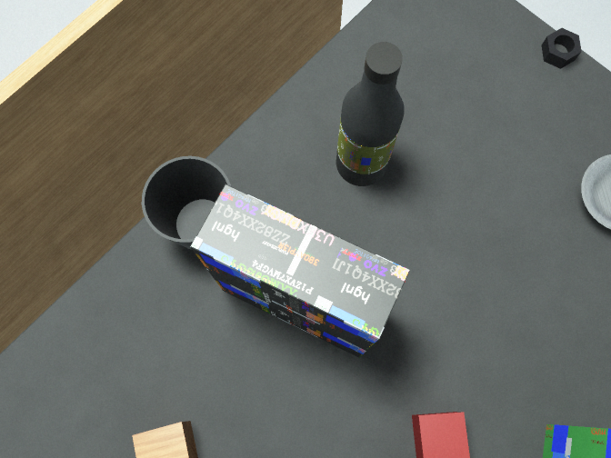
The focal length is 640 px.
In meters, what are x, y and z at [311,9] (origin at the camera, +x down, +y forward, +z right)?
(-0.366, 1.062, 0.010)

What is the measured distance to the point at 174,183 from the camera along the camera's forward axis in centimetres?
67.8

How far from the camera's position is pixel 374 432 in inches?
26.13

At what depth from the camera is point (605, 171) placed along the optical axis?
0.732 meters

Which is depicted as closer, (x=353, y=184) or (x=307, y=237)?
(x=307, y=237)

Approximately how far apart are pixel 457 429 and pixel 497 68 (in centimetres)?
43.0

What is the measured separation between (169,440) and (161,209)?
23.4 cm

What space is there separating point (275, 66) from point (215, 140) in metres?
0.167

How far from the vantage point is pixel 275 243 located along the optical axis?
0.510m

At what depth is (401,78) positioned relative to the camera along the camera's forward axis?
30.46 inches

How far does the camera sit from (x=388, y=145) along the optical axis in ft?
2.091

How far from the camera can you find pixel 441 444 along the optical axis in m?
0.617

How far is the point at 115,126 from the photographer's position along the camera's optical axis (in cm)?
85.1

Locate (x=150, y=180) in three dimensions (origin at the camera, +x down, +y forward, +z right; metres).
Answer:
(-0.049, 0.640, -0.155)

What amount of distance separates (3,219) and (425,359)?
0.542 meters

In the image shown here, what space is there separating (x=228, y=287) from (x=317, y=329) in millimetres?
101

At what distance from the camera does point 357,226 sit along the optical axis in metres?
0.724

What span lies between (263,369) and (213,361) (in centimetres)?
5.4

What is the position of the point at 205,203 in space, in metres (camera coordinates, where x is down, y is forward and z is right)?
(-0.030, 0.728, -0.115)
